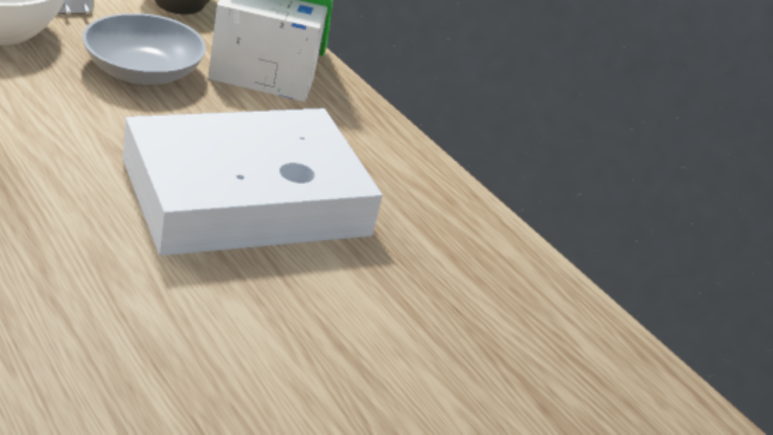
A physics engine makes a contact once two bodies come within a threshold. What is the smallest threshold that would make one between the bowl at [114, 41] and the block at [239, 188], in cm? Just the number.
9
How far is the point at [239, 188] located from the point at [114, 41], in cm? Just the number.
30
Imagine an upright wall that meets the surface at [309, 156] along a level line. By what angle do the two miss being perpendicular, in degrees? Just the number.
0
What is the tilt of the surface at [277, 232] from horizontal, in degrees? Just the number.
90
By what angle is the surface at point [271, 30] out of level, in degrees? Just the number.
90
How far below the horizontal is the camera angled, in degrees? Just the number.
35
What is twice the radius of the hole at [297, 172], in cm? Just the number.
3
